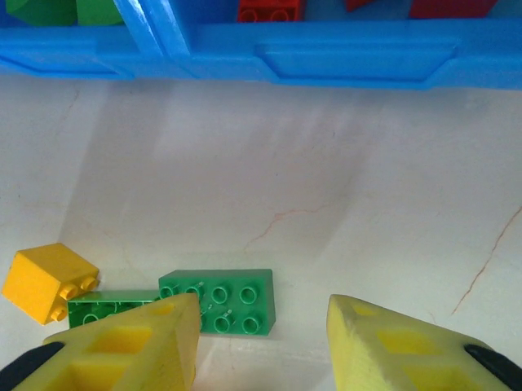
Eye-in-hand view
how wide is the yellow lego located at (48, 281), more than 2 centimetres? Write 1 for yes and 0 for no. 1
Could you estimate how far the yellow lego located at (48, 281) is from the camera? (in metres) 0.191 metres.
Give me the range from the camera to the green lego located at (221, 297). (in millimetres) 174 millimetres.
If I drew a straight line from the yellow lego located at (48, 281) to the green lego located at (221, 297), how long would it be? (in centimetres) 10.8 centimetres.
